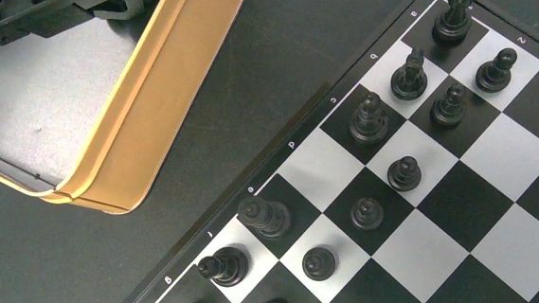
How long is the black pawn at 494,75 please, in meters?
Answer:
0.022 meters
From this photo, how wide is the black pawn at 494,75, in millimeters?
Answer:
13 millimeters
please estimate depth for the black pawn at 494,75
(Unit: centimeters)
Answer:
17.3 centimeters
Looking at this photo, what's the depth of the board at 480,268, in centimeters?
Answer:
16.6 centimeters
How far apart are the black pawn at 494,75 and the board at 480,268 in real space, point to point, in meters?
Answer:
0.090 meters
